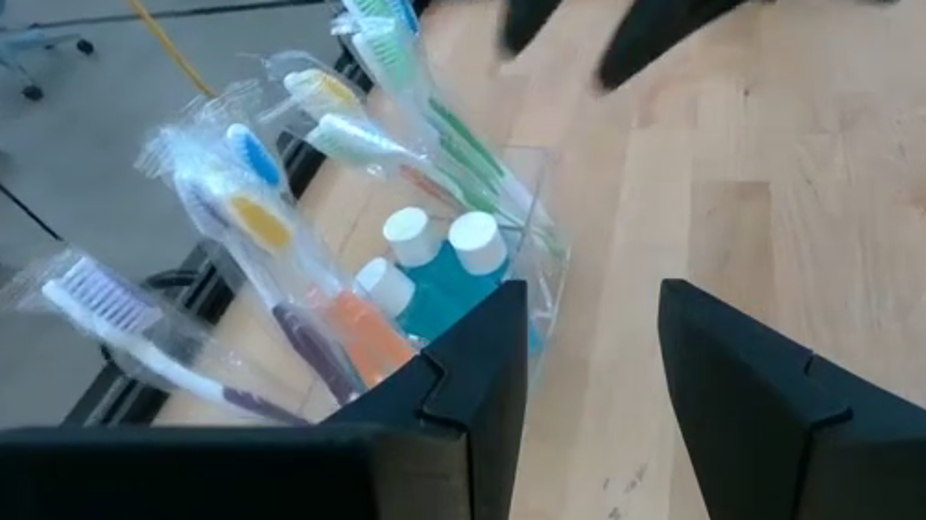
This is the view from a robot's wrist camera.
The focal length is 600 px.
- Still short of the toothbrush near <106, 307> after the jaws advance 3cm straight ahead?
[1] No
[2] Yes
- 2
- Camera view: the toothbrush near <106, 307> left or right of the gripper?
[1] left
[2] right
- 1
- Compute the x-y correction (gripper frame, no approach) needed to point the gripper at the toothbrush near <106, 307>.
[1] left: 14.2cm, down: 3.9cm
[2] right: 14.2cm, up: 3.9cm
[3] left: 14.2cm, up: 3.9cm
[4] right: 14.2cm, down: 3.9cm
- 1
